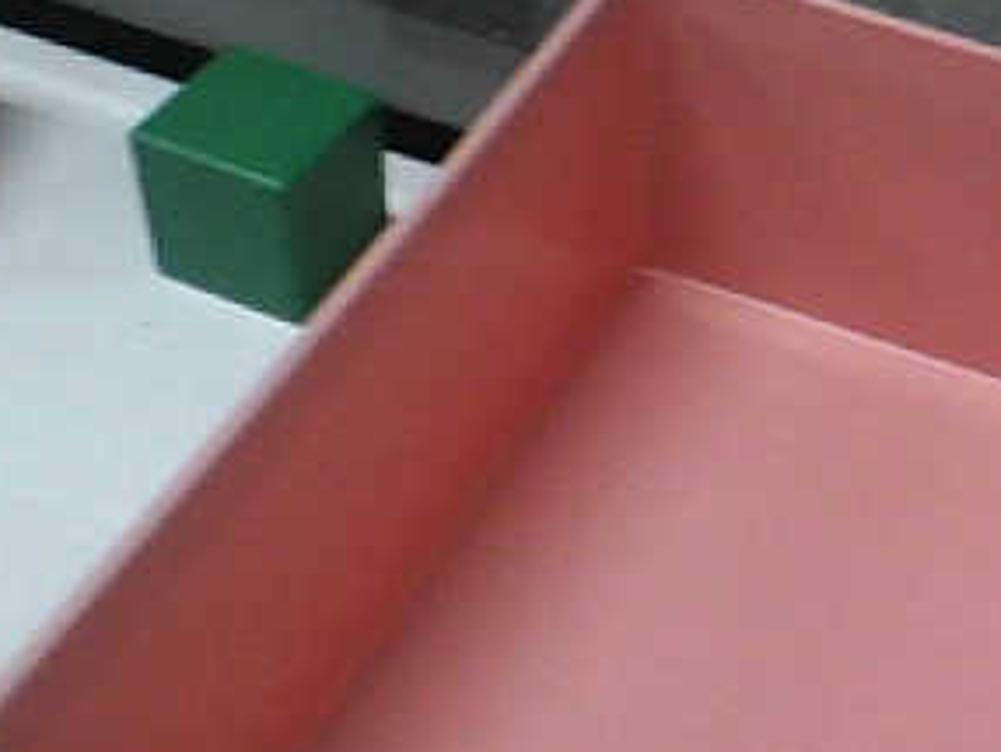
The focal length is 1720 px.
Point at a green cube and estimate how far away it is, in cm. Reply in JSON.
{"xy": [264, 155], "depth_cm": 46.5}
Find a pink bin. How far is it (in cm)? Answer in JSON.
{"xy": [894, 449], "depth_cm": 47.6}
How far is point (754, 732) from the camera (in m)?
0.408
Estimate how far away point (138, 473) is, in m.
0.454
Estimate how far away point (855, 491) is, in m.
0.464
